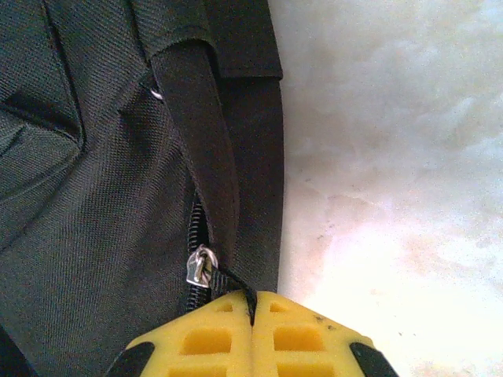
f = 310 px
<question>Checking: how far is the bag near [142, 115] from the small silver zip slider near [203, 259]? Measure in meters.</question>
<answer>Roughly 0.061 meters in a straight line.</answer>
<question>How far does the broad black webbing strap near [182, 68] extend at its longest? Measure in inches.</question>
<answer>Roughly 2.6 inches.</answer>
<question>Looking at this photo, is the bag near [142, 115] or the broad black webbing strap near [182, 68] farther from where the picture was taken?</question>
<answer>The more distant is the bag.</answer>
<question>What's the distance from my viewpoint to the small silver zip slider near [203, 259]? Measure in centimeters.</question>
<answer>Around 9.4 centimeters.</answer>
